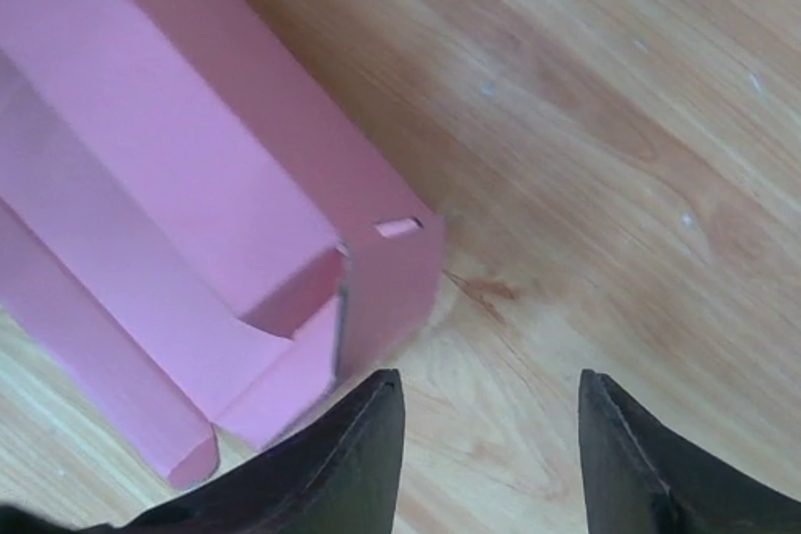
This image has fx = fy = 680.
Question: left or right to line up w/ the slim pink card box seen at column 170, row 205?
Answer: left

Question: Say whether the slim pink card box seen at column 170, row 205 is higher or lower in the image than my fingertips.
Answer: higher

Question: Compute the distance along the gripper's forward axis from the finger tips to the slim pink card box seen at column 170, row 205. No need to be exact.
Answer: approx. 1 cm

